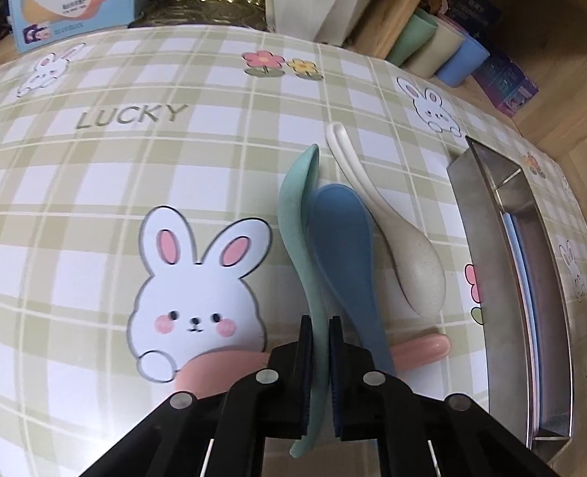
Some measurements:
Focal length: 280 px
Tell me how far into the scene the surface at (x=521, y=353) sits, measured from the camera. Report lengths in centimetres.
Its depth is about 12.4 centimetres.
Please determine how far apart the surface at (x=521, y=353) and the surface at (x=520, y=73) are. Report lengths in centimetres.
It comes to 57.7 centimetres.
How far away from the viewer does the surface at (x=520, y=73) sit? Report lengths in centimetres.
Its depth is about 35.6 centimetres.
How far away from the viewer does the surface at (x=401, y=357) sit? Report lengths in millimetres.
It's roughly 134 millimetres from the lens.
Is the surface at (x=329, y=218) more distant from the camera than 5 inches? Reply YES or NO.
YES.
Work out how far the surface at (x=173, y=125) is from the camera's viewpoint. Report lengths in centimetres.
I'd say 17.4 centimetres.
